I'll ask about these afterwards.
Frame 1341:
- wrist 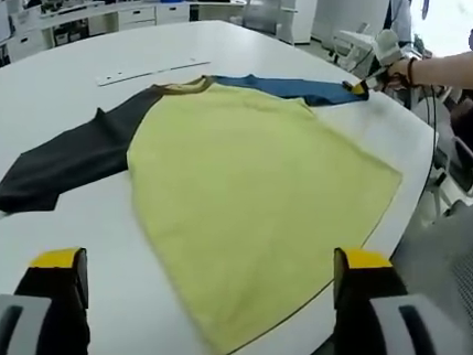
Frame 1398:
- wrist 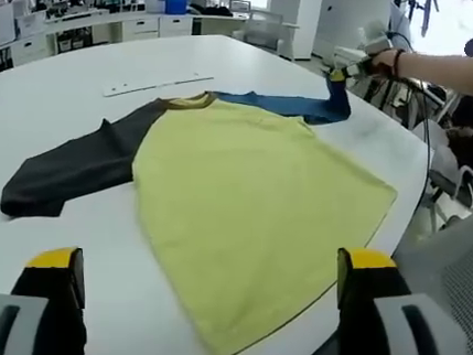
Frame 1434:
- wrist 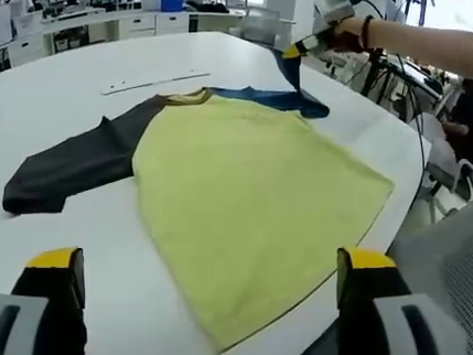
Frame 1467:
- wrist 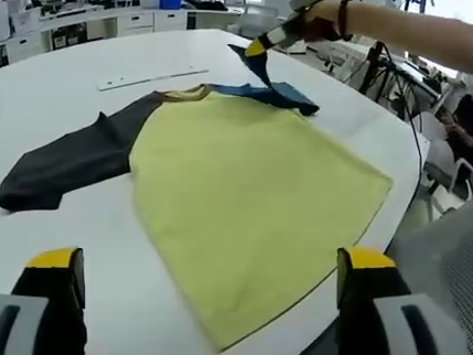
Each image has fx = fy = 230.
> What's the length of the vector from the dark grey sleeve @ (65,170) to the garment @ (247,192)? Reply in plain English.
I'd say 24.0 centimetres.
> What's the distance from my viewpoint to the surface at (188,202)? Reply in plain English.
Estimated at 25.9 centimetres.
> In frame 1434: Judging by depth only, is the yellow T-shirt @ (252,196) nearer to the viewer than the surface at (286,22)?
yes
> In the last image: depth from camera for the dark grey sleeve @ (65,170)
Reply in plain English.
Approximately 24.5 centimetres.
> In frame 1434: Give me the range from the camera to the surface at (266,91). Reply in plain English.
The depth is 53.3 centimetres.
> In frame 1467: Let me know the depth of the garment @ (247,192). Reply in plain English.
About 28.6 centimetres.
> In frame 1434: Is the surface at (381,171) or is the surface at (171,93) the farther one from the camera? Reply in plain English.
The farther one is the surface at (171,93).
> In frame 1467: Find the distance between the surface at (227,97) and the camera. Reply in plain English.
About 45.8 centimetres from the camera.
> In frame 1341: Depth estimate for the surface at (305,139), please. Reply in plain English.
Close to 35.7 centimetres.
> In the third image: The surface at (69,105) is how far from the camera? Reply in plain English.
That's 38.8 centimetres.
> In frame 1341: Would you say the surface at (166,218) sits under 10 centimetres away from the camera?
no
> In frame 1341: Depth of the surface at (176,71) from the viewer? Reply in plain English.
Somewhere near 49.5 centimetres.
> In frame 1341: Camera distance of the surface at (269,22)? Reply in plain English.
I'd say 230.9 centimetres.
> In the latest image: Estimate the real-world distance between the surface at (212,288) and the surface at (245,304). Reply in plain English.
It comes to 3.4 centimetres.
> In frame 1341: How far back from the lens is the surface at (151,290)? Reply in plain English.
That's 18.3 centimetres.
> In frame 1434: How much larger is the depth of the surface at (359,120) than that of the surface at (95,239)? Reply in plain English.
I'd say 30.9 centimetres.
